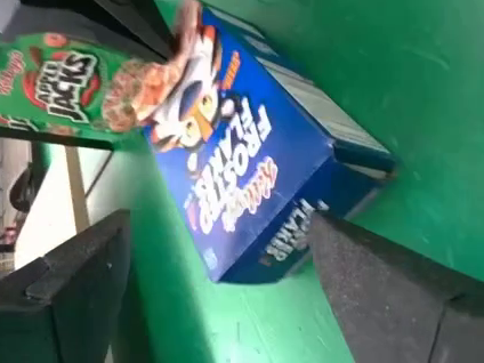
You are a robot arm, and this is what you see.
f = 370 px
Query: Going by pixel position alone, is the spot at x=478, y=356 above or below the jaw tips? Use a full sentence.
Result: In the photo, the spot at x=478, y=356 is below the jaw tips.
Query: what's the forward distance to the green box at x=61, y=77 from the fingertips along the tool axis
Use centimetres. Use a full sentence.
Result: The remaining forward travel before the fingers are even with the green box at x=61, y=77 is 12 cm.
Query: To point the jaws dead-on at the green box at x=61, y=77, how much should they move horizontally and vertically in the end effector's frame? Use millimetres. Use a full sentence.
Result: To line the gripper up with the green box at x=61, y=77 in its own frame, it should move 85 mm to the left and 28 mm up.
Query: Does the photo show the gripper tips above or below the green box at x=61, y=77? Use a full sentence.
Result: In the photo, the gripper tips are below the green box at x=61, y=77.
